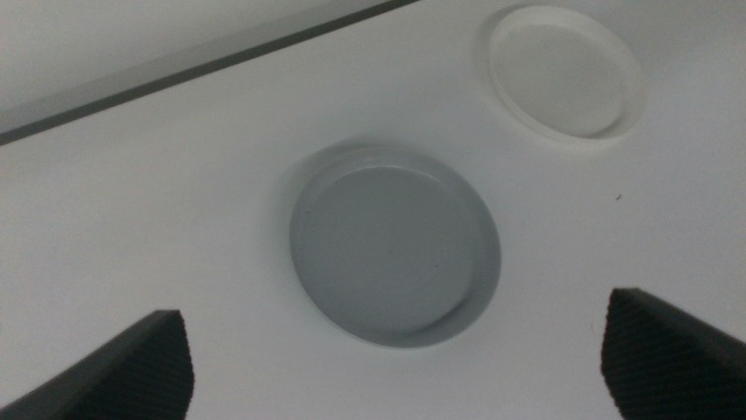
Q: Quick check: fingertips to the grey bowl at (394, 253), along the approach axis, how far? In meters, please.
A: About 0.310 m.
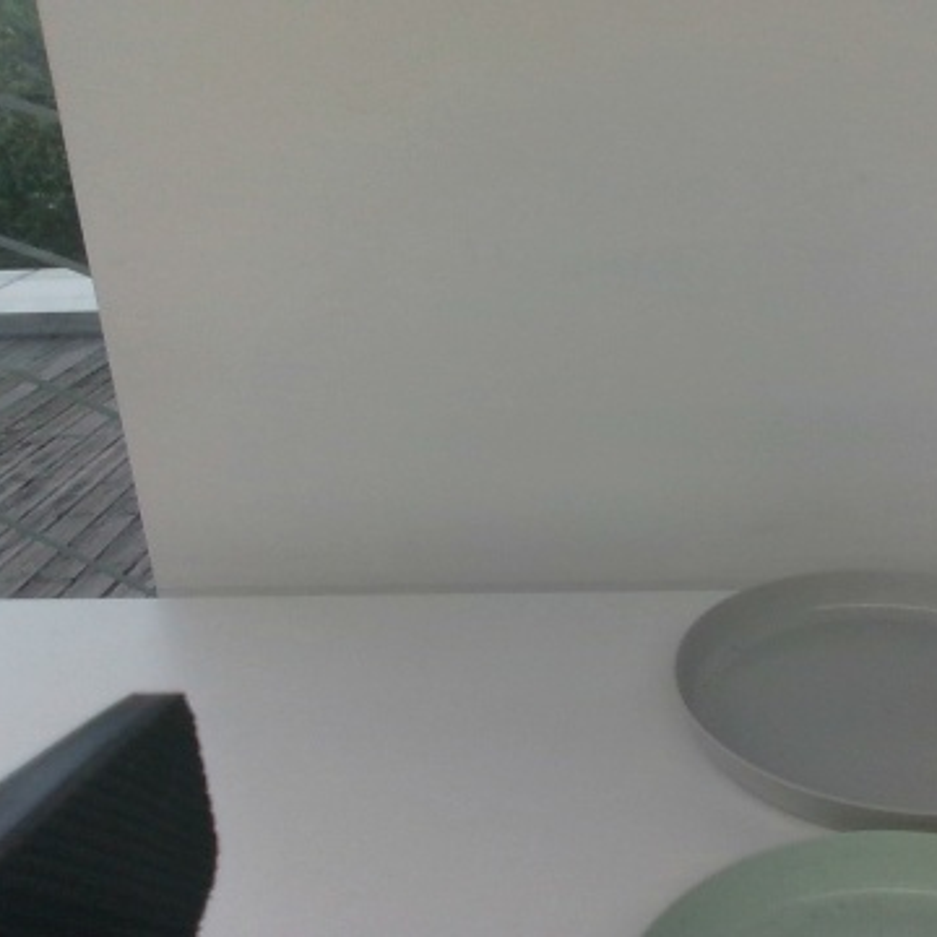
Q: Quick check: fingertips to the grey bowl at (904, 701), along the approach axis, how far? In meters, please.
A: About 0.327 m.
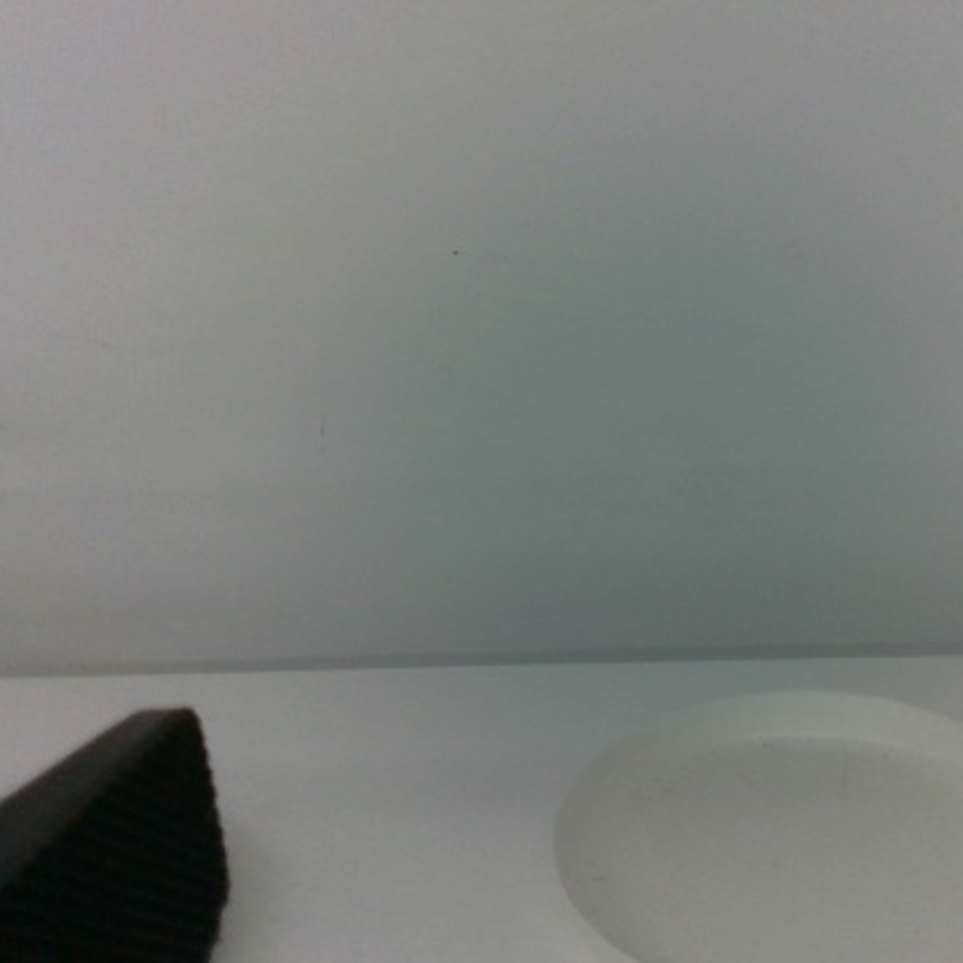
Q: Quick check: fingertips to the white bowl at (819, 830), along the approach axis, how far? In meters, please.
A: About 0.304 m.
